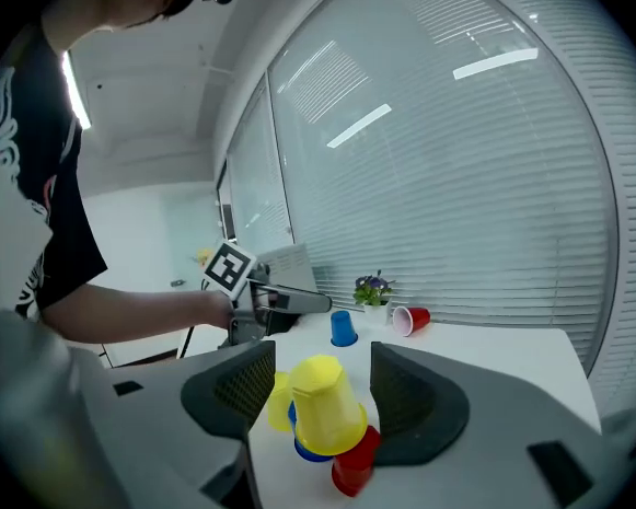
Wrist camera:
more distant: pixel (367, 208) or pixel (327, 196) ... pixel (327, 196)
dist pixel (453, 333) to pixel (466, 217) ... 0.27 meters
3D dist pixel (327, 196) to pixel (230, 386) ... 0.64 meters
